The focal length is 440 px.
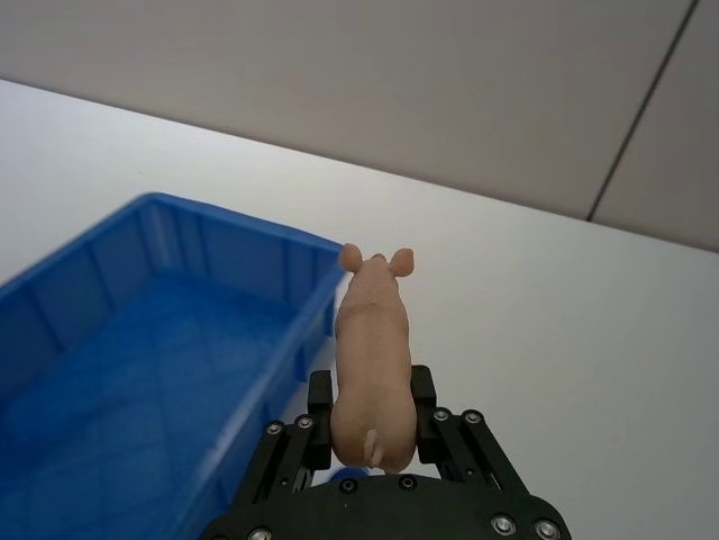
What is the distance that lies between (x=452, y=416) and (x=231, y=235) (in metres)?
0.24

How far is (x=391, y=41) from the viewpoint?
0.47 metres

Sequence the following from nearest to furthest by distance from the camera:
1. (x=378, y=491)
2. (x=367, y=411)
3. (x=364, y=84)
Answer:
(x=378, y=491), (x=367, y=411), (x=364, y=84)

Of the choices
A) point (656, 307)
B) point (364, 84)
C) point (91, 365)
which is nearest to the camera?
point (91, 365)

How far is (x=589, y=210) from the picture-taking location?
512 mm

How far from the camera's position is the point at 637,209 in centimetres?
49.3

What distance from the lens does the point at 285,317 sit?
0.35 meters

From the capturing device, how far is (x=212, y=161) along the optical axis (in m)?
0.54

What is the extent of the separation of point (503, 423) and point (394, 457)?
0.19 m

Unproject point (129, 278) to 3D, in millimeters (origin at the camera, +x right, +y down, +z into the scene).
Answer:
(-178, 6, 345)

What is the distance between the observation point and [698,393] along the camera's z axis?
0.34m

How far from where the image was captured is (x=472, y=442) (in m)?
0.14

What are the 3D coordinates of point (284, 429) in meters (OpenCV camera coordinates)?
(-0.024, 0.051, 0.143)

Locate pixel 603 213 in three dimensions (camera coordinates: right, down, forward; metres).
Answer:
(0.284, -0.066, 0.507)

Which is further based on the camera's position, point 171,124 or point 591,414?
point 171,124

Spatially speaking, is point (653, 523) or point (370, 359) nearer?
point (370, 359)

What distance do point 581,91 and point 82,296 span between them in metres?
0.48

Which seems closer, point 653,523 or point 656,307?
point 653,523

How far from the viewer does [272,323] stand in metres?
0.35

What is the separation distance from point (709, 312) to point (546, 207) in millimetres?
193

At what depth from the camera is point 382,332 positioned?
6.38 inches

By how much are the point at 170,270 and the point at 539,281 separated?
33.7 cm

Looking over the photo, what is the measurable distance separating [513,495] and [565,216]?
48.2 centimetres
